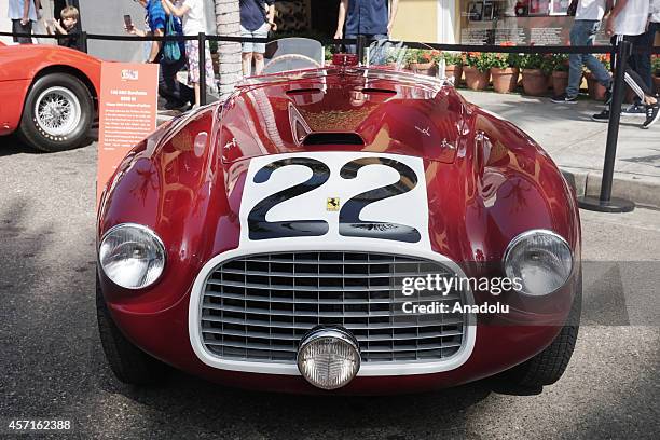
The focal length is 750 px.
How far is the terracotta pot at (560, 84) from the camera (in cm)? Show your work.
Edge pixels: (558, 70), (558, 95)
Physical span ≈ 32.9 cm
Span in pixels = 95 - 70 = 25 px
Distance = focal length · physical span / span in pixels = 750 · 32.9 / 25 = 987.0 cm
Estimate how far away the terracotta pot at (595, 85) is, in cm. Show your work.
Edge pixels: (590, 73), (595, 100)
Physical span ≈ 36.4 cm
Span in pixels = √((595 - 590)² + (100 - 73)²) = 27 px
Distance = focal length · physical span / span in pixels = 750 · 36.4 / 27 = 1011.1 cm
